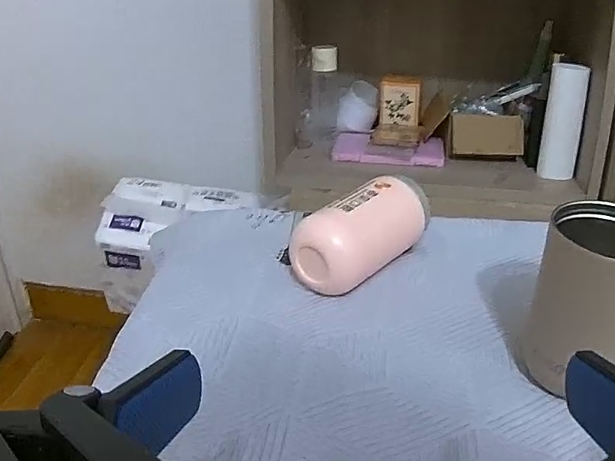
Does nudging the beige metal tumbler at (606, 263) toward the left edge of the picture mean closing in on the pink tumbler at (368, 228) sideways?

yes

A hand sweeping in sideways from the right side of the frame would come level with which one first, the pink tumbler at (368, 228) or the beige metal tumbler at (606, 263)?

the beige metal tumbler

